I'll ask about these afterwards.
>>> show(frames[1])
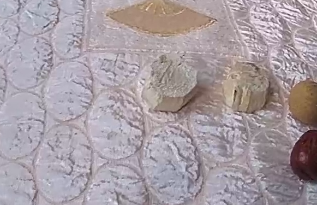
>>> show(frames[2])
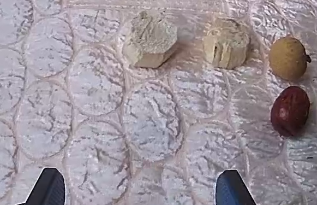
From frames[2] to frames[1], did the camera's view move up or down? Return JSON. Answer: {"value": "up"}
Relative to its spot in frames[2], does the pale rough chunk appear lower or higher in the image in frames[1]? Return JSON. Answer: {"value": "lower"}
